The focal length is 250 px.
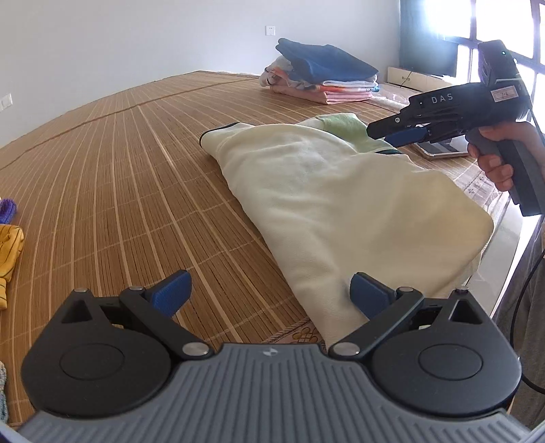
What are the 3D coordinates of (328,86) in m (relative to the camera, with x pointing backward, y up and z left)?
(-0.478, 0.269, -0.118)

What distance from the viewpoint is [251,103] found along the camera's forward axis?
535 millimetres

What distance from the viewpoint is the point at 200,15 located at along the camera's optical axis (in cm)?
133.4

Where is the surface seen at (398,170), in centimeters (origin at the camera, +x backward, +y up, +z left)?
(-19.2, 3.7, -10.5)

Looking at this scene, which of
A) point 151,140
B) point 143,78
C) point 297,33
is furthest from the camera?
point 297,33

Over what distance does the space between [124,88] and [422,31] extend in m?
3.157

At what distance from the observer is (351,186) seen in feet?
0.656

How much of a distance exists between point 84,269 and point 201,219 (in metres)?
0.123

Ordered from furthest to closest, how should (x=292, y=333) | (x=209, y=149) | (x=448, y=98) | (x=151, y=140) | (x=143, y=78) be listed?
(x=143, y=78) > (x=151, y=140) > (x=209, y=149) > (x=448, y=98) > (x=292, y=333)

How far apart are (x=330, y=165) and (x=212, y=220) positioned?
0.119 meters

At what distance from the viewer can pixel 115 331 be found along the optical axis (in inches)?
2.35

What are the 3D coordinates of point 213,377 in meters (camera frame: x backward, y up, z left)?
(-0.048, -0.037, 0.013)

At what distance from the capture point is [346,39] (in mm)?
2022

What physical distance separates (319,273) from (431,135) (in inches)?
7.82

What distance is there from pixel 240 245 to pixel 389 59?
325.2 cm

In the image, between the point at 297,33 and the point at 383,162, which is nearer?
the point at 383,162

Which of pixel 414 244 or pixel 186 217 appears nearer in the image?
pixel 414 244

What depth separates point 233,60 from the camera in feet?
5.467

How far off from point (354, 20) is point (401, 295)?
2825mm

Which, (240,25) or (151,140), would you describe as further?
(240,25)

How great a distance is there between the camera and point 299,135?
0.250 m

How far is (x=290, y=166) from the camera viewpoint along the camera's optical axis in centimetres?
22.3

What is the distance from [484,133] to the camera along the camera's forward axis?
169mm
